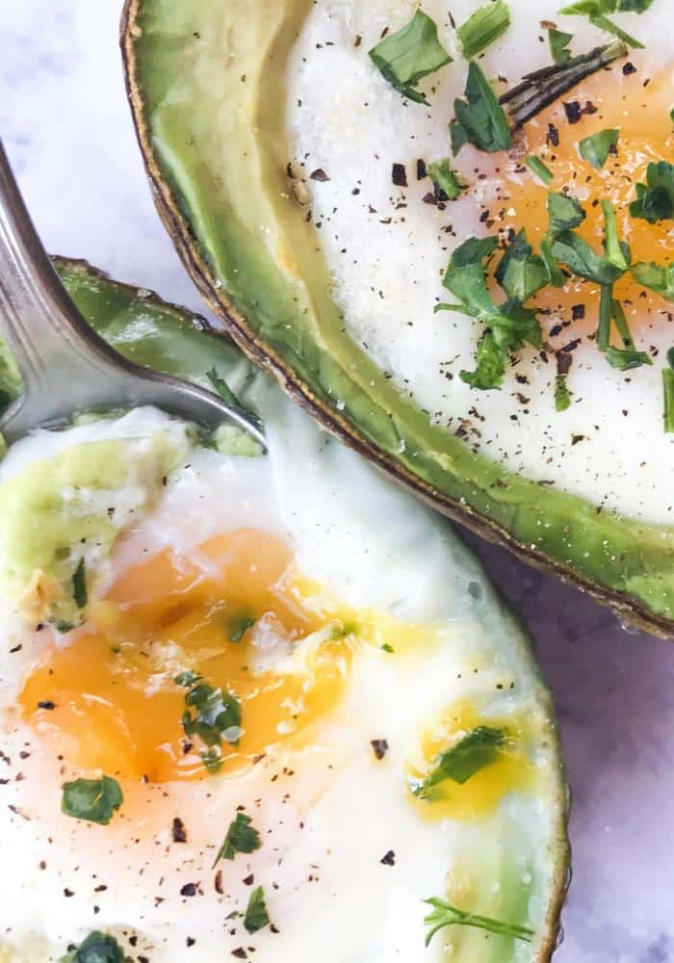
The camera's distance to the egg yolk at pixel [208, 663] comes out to 0.20 m.
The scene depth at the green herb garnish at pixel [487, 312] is 0.17 m.
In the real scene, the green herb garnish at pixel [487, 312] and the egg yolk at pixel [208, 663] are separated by 0.05 m, point to point.
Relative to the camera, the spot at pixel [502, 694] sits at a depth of 0.19 m.
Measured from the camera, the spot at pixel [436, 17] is 0.18 m away.
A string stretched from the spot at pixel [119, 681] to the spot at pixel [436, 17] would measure 0.08 m.
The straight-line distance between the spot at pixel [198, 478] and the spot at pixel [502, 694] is 0.04 m.
